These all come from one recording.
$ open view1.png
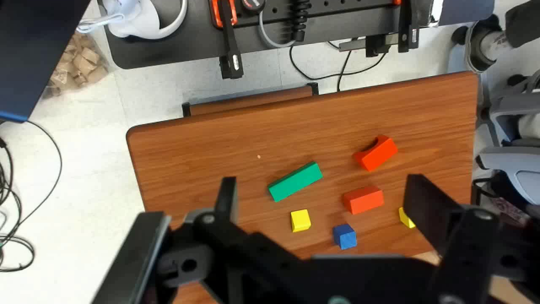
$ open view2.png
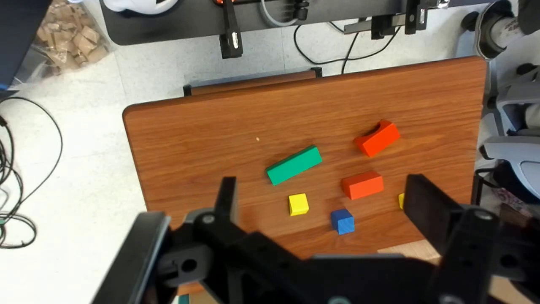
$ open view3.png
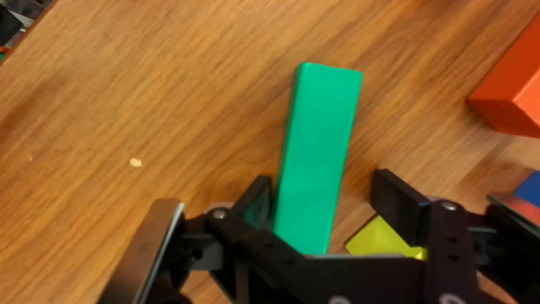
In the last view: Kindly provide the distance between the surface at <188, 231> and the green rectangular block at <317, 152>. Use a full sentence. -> distance from the surface at <188, 231> to the green rectangular block at <317, 152> is roughly 0.075 m
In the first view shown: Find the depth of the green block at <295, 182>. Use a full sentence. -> The camera is separated from the green block at <295, 182> by 0.527 m.
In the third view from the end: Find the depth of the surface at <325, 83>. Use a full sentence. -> The image puts the surface at <325, 83> at a depth of 1.284 m.
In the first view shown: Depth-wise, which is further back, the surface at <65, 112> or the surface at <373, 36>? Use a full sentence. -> From the camera's viewpoint, the farther of the surface at <65, 112> and the surface at <373, 36> is the surface at <65, 112>.
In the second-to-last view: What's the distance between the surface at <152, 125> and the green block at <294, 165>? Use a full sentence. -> distance from the surface at <152, 125> to the green block at <294, 165> is roughly 0.233 m
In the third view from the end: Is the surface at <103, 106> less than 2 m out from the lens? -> yes
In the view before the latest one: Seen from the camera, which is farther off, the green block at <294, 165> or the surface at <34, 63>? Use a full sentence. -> Looking at the green block at <294, 165> and the surface at <34, 63>, the one further back is the surface at <34, 63>.
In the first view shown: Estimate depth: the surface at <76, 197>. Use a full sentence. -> Looking through the camera, the surface at <76, 197> is about 1.191 m away.
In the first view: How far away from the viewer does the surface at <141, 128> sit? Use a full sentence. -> The scene depth at the surface at <141, 128> is 0.467 m.
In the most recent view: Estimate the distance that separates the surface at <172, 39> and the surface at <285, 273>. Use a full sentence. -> The Euclidean distance from the surface at <172, 39> to the surface at <285, 273> measures 0.130 m.
